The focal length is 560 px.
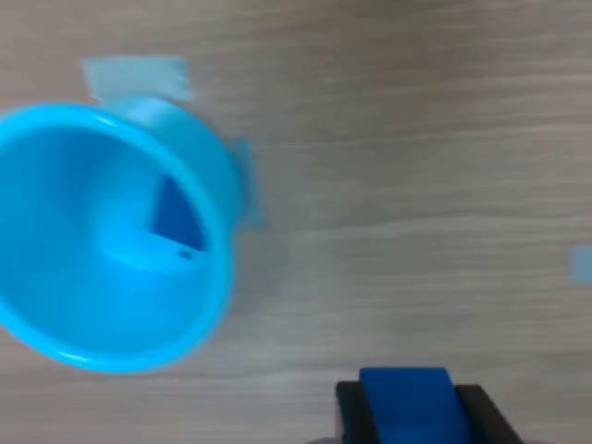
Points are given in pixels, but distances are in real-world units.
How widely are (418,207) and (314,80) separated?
7.4cm

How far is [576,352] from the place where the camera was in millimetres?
279

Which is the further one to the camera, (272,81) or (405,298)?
(405,298)

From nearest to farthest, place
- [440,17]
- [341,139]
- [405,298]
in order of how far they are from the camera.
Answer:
[440,17] < [341,139] < [405,298]

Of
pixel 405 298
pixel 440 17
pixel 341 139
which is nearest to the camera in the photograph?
pixel 440 17

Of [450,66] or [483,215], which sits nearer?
[450,66]

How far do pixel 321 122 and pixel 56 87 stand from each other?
0.12m

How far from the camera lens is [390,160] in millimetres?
252

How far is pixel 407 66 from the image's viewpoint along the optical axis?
0.774ft

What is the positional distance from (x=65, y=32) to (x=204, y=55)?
6.1cm

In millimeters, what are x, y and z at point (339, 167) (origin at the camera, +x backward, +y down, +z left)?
(-255, -25, -20)

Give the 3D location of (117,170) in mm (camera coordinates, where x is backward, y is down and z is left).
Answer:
(-261, -24, 82)

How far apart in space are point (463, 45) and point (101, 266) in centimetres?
18.9

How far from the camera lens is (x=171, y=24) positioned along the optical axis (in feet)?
0.78

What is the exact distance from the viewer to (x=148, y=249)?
27.6 cm

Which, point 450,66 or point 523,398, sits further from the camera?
point 523,398

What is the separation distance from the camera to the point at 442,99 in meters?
0.24

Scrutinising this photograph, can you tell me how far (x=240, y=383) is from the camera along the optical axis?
306 mm

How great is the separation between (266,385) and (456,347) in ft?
0.33

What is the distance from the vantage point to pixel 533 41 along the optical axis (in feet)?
0.75

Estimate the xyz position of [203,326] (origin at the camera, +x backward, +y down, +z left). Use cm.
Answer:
(-20.8, 3.8, 3.3)

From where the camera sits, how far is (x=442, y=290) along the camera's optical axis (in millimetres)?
273

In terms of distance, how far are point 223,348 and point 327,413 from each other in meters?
0.07
